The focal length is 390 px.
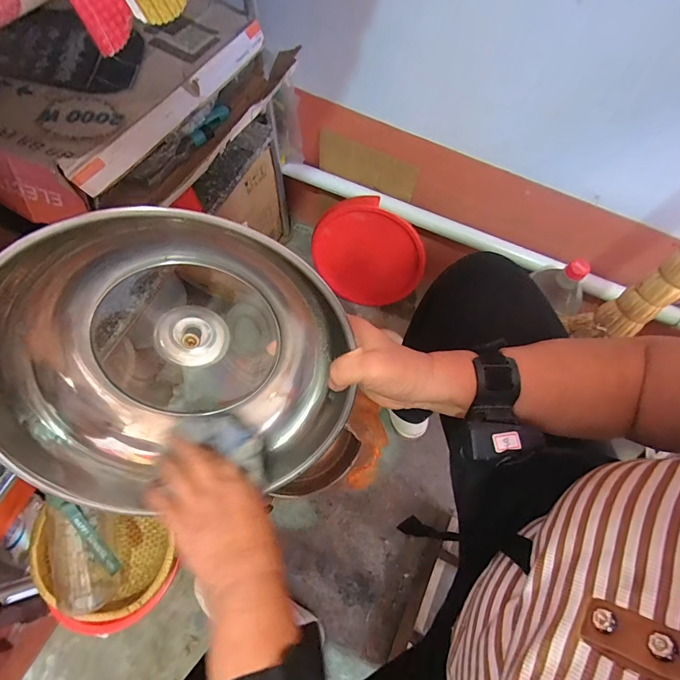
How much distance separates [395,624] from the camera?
65.1 centimetres

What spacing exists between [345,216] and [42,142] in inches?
19.18

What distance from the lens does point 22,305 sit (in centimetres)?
27.5

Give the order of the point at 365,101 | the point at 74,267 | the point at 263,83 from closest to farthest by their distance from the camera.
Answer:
the point at 74,267, the point at 263,83, the point at 365,101

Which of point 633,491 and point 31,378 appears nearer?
point 633,491

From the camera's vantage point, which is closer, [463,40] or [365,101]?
[463,40]

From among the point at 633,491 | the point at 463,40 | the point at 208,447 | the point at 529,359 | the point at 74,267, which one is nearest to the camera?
the point at 633,491

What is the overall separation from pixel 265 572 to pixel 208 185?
0.528 meters

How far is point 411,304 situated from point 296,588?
61.3 centimetres

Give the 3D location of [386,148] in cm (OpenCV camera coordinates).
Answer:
(8.0, -33.1, 66.6)

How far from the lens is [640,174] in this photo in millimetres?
474

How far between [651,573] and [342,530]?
0.574m

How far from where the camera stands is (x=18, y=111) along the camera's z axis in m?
0.399

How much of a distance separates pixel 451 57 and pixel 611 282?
44.4 cm

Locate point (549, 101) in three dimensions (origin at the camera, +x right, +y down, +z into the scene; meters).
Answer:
(0.236, -0.268, 0.434)

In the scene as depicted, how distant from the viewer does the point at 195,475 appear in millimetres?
333

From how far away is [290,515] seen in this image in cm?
71.8

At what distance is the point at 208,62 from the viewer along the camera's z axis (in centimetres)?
47.7

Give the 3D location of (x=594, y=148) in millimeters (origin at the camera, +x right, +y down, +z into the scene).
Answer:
(308, -231, 466)

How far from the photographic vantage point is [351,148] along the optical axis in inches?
27.50

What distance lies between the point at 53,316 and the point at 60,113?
0.262m

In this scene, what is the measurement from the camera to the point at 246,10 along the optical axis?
21.07 inches
